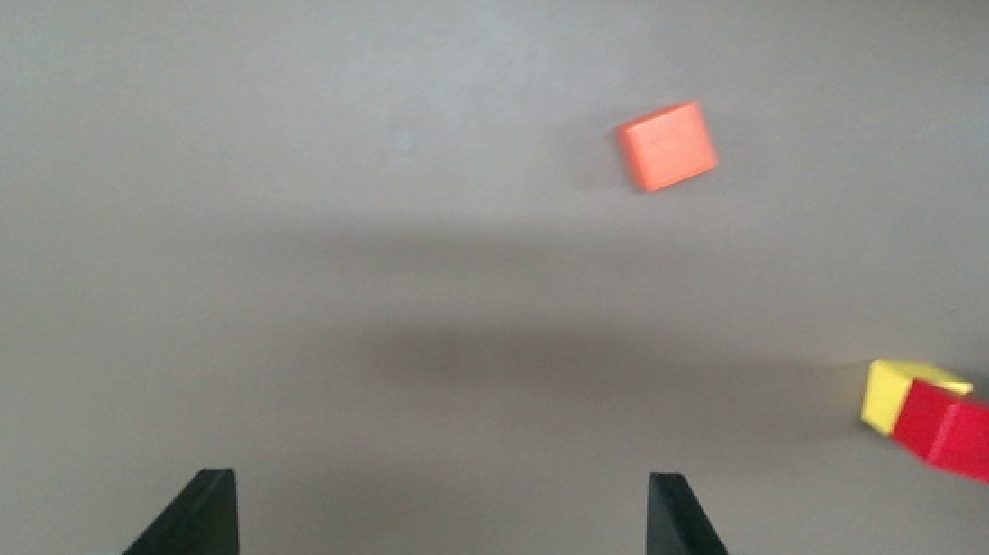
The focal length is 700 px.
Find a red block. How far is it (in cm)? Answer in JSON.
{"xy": [961, 436], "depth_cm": 46.6}
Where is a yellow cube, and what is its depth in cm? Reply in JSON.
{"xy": [889, 377], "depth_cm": 54.6}
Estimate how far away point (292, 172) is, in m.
0.55
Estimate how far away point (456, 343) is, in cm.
56.5
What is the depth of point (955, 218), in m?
0.55
